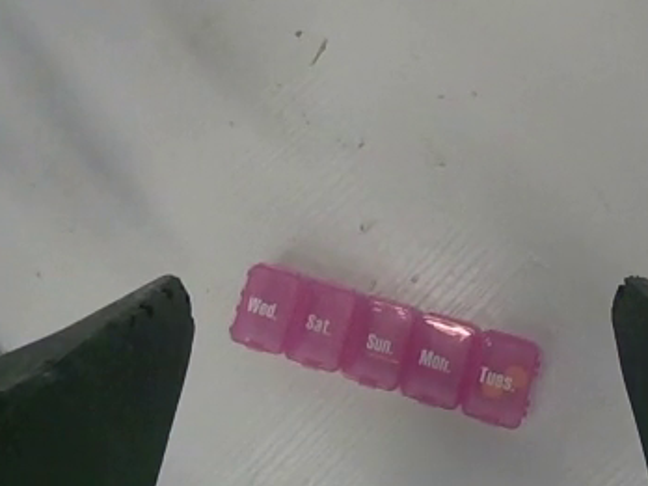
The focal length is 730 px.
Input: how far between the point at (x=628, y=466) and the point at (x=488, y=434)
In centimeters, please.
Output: 6 centimetres.
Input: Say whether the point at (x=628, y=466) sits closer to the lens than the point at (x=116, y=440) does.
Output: No.
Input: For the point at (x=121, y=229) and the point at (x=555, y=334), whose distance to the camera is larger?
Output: The point at (x=121, y=229).
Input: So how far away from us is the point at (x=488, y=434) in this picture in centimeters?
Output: 34 centimetres.
